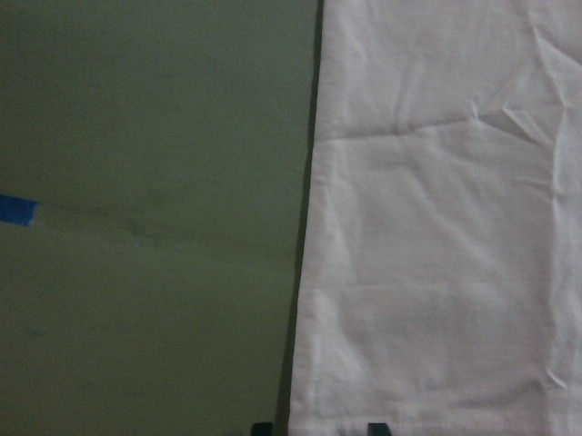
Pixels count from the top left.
1. Camera-to-surface at [225, 313] range (mm)? Roughly is fine.
165 mm
2. Estimate, in the real 3D scene, the distance from the surface at [10, 276] to the surface at [47, 171]. (in mm) Roughly is fine.
42 mm
3. How far from the camera would you say the surface at [10, 276] is (mm)? Roughly is fine.
159 mm
4. Estimate how far the surface at [236, 275] lies from the surface at [363, 405] in the physical scene. (in mm) Roughly is fine.
72 mm
